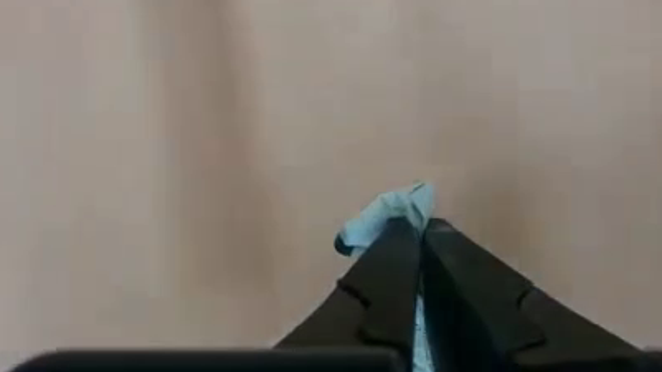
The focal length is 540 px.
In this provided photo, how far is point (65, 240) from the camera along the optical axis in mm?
148

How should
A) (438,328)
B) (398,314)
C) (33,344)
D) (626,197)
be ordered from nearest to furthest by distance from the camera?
(398,314) < (438,328) < (626,197) < (33,344)

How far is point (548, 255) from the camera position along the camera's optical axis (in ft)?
0.40

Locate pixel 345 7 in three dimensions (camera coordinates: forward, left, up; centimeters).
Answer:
(12.9, -0.4, 4.4)

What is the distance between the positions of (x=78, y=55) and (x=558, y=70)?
0.12 meters

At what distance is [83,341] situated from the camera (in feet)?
0.48

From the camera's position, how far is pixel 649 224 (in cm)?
11.7

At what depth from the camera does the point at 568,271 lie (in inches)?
4.76

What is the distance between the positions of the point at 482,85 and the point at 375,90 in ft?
0.08

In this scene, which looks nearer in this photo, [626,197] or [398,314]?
[398,314]

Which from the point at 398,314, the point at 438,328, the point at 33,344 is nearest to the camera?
the point at 398,314

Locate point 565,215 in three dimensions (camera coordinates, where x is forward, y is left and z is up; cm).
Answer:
(12.1, -5.4, -0.7)

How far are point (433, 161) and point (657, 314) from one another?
6.1cm

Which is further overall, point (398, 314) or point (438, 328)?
point (438, 328)

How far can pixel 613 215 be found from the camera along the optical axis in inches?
4.66

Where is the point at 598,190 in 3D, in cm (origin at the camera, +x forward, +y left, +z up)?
(11.9, -6.1, -0.1)

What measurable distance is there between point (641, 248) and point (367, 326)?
3.33 inches

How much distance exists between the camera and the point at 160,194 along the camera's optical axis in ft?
0.46

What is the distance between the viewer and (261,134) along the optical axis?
13.5 centimetres

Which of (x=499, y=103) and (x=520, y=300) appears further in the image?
(x=499, y=103)

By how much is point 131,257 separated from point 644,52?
0.14m

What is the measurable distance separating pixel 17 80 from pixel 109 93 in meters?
0.03

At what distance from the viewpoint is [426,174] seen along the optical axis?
12.7cm
